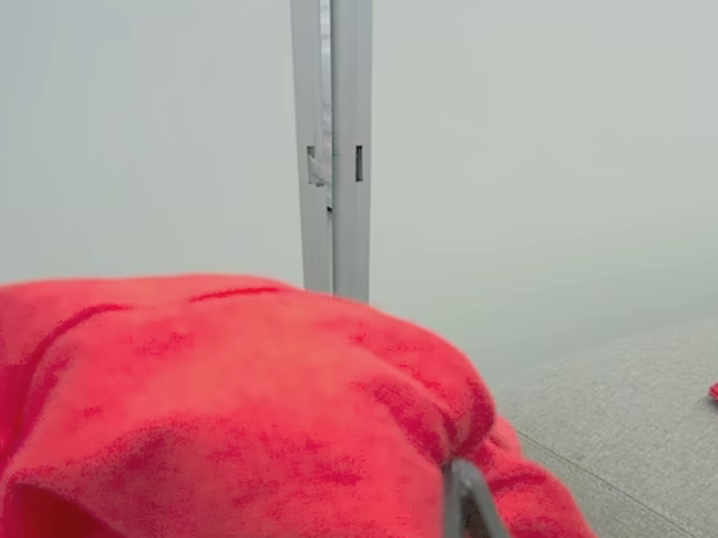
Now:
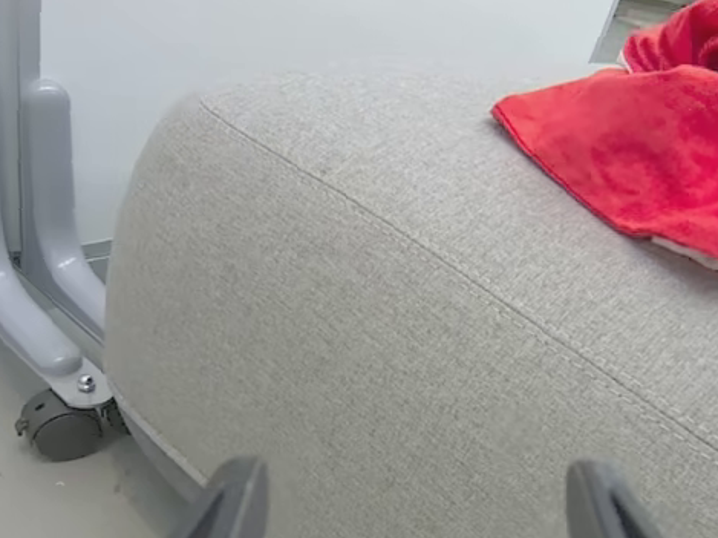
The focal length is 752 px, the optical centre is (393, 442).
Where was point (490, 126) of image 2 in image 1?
[707, 403]
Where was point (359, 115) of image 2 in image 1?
[601, 409]
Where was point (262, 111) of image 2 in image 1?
[529, 412]
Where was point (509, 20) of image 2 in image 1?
out of view
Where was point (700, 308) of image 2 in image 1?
out of view
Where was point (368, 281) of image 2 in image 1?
out of view
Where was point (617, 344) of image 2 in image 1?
out of view
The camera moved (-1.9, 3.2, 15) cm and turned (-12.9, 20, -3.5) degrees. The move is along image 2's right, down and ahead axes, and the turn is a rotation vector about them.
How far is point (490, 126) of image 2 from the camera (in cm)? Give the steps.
In image 1: (707, 403)
Lens distortion: small
Without the rotation = (707, 403) rotated by (12.9, -20, 3.5) degrees = (439, 248)
Shift in y = 248 - 126 = 122 px
Pixels from centre = 248 - 442 = -194 px
Depth = (focal length · move down - pixels from centre · move ahead) / shift = (752 · 3.2 - (-194) · 15) / 122 = (2406.4 - (-2910)) / 122 = 5316.4 / 122 = 43.6 cm
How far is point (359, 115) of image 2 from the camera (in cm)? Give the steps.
In image 1: (601, 409)
Lens distortion: small
Without the rotation = (601, 409) rotated by (12.9, -20, 3.5) degrees = (342, 242)
Shift in y = 242 - 115 = 127 px
Pixels from centre = 242 - 442 = -200 px
Depth = (focal length · move down - pixels from centre · move ahead) / shift = (752 · 3.2 - (-200) · 15) / 127 = (2406.4 - (-3000)) / 127 = 5406.4 / 127 = 42.6 cm
